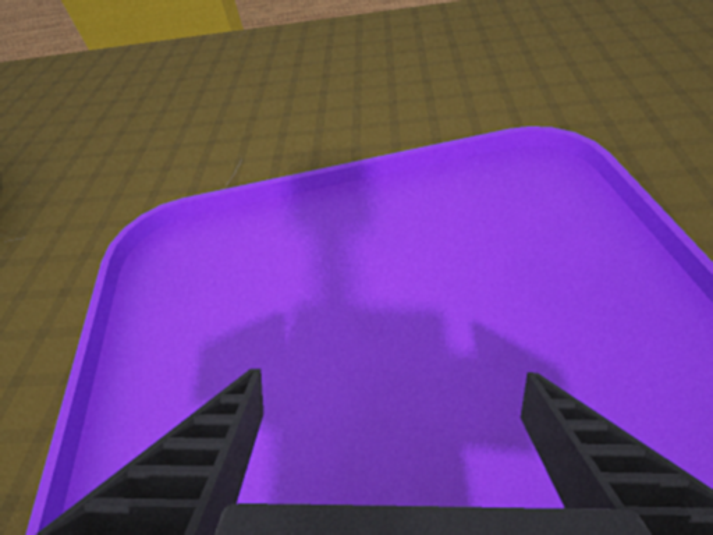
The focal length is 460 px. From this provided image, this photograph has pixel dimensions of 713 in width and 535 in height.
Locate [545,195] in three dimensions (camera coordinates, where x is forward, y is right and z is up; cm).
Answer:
(23.5, 9.6, 3.6)

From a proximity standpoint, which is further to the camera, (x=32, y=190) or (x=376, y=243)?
(x=32, y=190)

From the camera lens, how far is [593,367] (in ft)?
0.564

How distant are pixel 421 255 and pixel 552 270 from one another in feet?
0.191

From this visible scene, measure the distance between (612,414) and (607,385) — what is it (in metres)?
0.011

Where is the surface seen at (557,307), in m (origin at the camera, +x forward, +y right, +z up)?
(0.191, 0.083, -0.016)

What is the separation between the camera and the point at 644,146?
0.833ft

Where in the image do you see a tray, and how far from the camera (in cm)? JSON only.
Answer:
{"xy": [397, 325], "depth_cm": 19.5}

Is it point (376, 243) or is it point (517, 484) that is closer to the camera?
point (517, 484)

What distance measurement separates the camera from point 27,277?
25.0 centimetres

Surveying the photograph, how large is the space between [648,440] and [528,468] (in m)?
0.041

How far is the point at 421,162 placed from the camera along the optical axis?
0.856ft

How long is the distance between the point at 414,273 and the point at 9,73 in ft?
1.544

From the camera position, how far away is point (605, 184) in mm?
234

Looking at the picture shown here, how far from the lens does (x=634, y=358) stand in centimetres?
17.2

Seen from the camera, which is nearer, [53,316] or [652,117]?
[53,316]

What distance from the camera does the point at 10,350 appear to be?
0.715ft

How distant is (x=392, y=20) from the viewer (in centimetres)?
40.9
